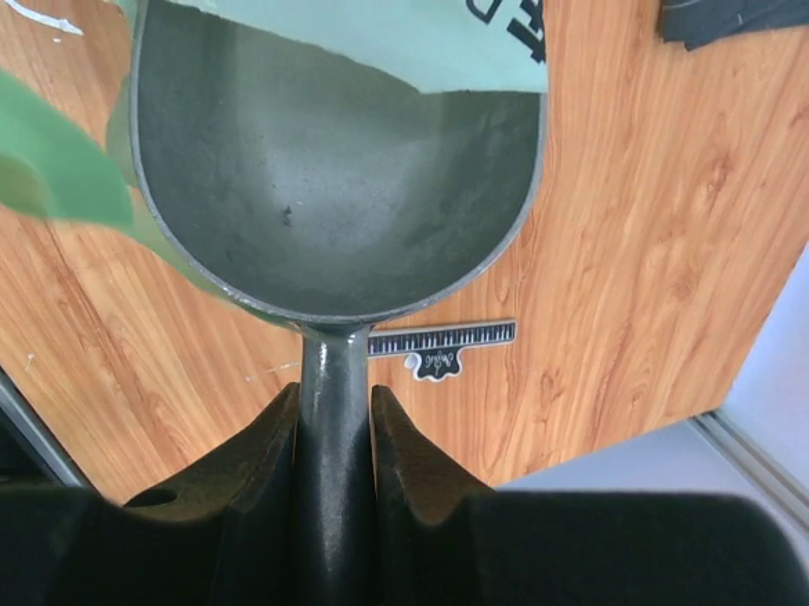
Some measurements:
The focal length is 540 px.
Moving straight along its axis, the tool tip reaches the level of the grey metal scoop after 3cm.
